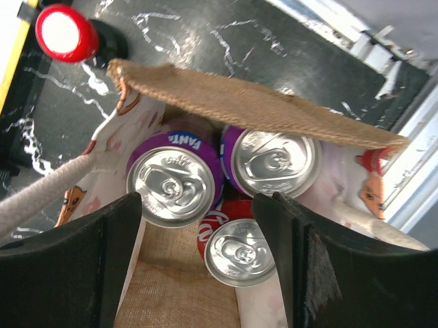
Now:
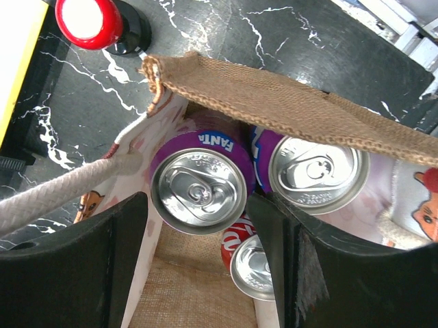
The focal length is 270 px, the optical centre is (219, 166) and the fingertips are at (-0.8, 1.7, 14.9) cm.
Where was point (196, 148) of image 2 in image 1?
[166, 147]
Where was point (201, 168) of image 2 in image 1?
[171, 165]
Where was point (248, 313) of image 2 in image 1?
[230, 308]
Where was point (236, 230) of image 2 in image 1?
[209, 222]
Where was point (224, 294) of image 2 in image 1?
[207, 291]
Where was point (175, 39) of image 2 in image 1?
[149, 52]
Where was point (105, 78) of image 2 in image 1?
[85, 91]
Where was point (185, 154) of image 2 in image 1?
[157, 152]
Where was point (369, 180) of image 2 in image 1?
[325, 169]
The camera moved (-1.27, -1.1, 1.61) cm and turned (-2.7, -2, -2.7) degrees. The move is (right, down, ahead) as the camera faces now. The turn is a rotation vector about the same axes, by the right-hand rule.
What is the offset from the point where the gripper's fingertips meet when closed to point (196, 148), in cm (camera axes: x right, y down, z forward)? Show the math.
Match in image 1: (166, 147)
Lens distortion: small
With the camera's turn undone = (166, 147) rotated by (2.7, 2, 2.7) degrees = (177, 132)
Parallax in x = 177 - 196 = -19 px
Pixels from centre = 177 - 219 = -42 px
Depth = (focal length * move right - pixels from centre * move ahead) / parallax = (270 * (-1.27) - (-42) * 1.61) / (-19) = (-342.9 - (-67.62)) / (-19) = -275.28 / (-19) = 14.5 cm
Right of the camera = (x - centre x) * depth / focal length = (196 - 219) * 14.5 / 270 = -1.2 cm
Down from the camera = (y - centre y) * depth / focal length = (148 - 166) * 14.5 / 270 = -1.0 cm
From the fingertips = (right, down, depth) - fingertips = (-1.2, -1.0, 14.5) - (-0.8, 1.7, 14.9) = (-0.4, -2.7, -0.4) cm
If I closed now, would that point be between the fingertips? no
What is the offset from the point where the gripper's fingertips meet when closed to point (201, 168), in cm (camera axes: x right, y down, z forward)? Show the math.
Match in image 1: (171, 165)
Lens distortion: small
With the camera's turn undone = (171, 165) rotated by (2.7, 2, 2.7) degrees = (181, 150)
Parallax in x = 181 - 201 = -20 px
Pixels from centre = 181 - 219 = -38 px
Depth = (focal length * move right - pixels from centre * move ahead) / parallax = (270 * (-1.27) - (-38) * 1.61) / (-20) = (-342.9 - (-61.18)) / (-20) = -281.72 / (-20) = 14.1 cm
Right of the camera = (x - centre x) * depth / focal length = (201 - 219) * 14.1 / 270 = -0.9 cm
Down from the camera = (y - centre y) * depth / focal length = (168 - 166) * 14.1 / 270 = 0.1 cm
From the fingertips = (right, down, depth) - fingertips = (-0.9, 0.1, 14.1) - (-0.8, 1.7, 14.9) = (-0.1, -1.6, -0.8) cm
If I closed now, would that point be between the fingertips? maybe
